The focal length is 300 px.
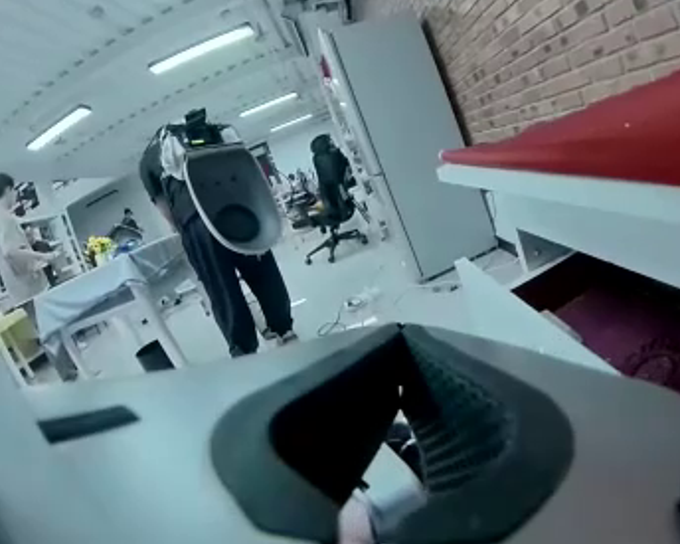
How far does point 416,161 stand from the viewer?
1445 millimetres

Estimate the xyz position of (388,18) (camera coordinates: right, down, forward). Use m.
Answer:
(0.205, -1.309, 1.181)

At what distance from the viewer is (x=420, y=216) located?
1.55 meters

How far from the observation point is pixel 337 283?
230.9cm

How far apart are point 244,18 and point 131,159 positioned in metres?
2.90

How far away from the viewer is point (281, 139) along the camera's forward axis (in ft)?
12.60

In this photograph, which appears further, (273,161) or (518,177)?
(273,161)

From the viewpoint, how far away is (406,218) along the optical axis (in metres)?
1.55

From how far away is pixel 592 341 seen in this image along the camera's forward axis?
10.35 inches

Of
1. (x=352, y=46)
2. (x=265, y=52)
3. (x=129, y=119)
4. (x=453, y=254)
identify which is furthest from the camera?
(x=129, y=119)

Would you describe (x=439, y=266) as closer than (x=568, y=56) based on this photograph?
No

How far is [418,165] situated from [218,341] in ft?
5.96

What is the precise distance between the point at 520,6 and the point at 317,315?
1.89 meters

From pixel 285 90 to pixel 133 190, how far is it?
124.46 inches

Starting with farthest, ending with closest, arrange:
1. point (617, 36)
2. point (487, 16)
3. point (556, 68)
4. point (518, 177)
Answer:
point (487, 16), point (556, 68), point (617, 36), point (518, 177)

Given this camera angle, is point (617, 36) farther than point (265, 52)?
No

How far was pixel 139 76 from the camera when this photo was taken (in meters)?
2.97

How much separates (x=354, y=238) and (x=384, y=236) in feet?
1.20

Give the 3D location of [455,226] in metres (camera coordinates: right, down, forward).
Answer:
(0.637, -0.233, 1.567)

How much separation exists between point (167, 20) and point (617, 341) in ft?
12.14

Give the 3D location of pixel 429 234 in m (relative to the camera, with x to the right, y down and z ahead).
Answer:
(0.488, -0.193, 1.583)

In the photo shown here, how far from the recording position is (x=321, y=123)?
372.5 cm

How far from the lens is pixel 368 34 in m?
1.22
